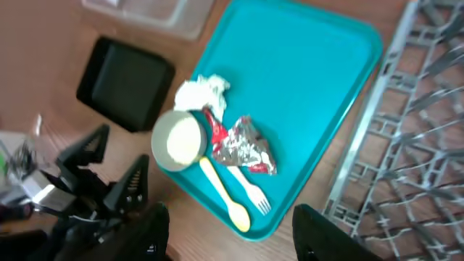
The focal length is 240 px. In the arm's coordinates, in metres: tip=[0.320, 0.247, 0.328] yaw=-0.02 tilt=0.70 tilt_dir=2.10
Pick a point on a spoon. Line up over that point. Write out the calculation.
Spoon: pixel (225, 196)
Going straight down, the gripper lands at: (309, 178)
Error right in the picture ~ -0.152 m
Error up in the picture ~ -0.037 m
Picture right, in the arm's axes = (cos(yaw), sin(yaw)) = (cos(-0.02), sin(-0.02)) = (1.000, -0.020)
Picture up, in the arm's axes = (-sin(yaw), cos(yaw)) = (0.020, 1.000)
Move = error right * picture right + error up * picture up = -0.152 * (1.000, -0.020) + (-0.037) * (0.020, 1.000) = (-0.153, -0.034) m
New position = tip + move = (0.320, 0.247) + (-0.153, -0.034) = (0.167, 0.213) m
Distance to move = sqrt((-0.153)**2 + (-0.034)**2) = 0.157 m
Already lined up (within 0.02 m)? 0.157 >= 0.02, so no
